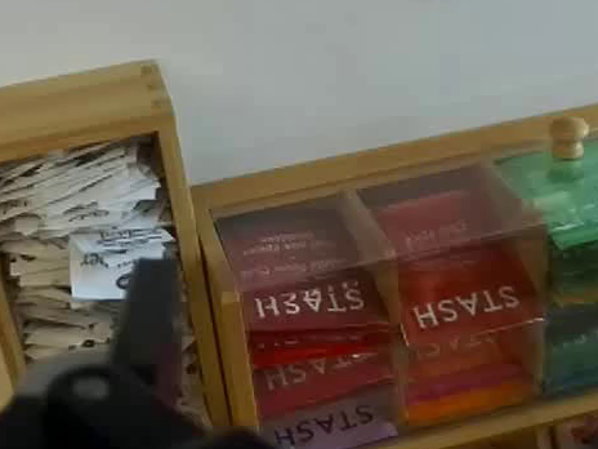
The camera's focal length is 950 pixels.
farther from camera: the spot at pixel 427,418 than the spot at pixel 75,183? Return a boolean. true
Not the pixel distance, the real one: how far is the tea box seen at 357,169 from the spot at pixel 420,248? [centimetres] 6.2 centimeters
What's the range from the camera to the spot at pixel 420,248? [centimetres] 41.7 centimeters
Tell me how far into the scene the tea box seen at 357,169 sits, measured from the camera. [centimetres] 46.0 centimeters
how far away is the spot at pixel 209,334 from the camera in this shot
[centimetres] 40.3 centimeters
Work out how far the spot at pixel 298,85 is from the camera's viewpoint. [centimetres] 44.3 centimeters
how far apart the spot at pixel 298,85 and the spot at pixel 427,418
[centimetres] 16.8 centimeters
